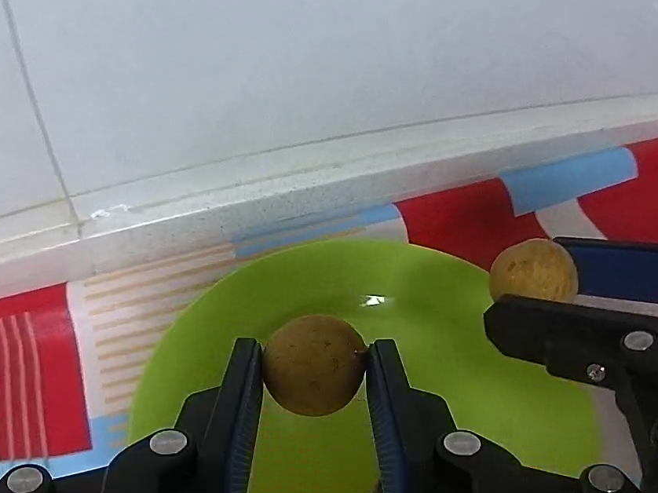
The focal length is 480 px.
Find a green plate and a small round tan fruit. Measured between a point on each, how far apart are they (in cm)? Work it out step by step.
Green plate: at (422, 298), depth ≈ 25.5 cm
Small round tan fruit: at (312, 358), depth ≈ 10.7 cm
Gap in the image plane ≈ 5.9 cm
Depth gap = 25.5 - 10.7 = 14.8 cm
Straight-line distance = √(gap in the image plane² + depth gap²) = √(5.9² + 14.8²) = 15.9 cm
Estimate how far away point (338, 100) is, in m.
0.258
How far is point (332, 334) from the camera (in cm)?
11.1
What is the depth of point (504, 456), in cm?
7.1
